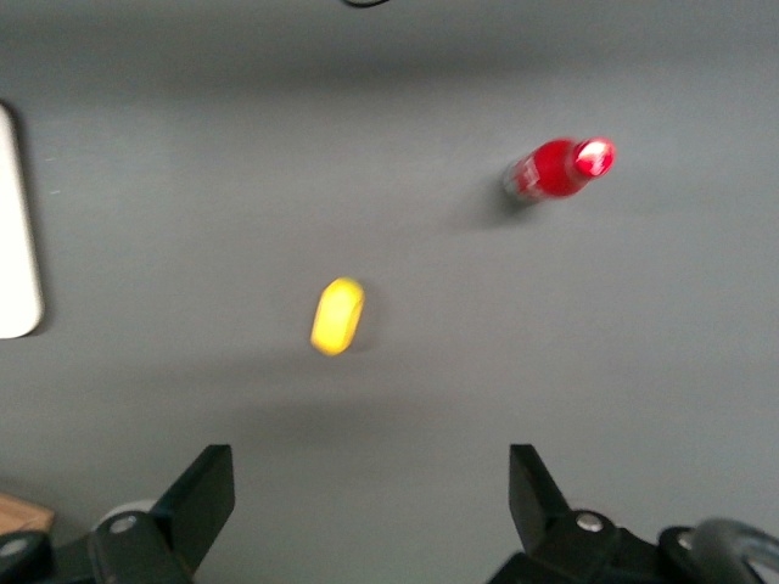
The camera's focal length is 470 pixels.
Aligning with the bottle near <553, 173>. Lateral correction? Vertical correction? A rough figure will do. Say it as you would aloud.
fourteen centimetres right / twelve centimetres up
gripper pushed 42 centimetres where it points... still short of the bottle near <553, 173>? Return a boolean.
false
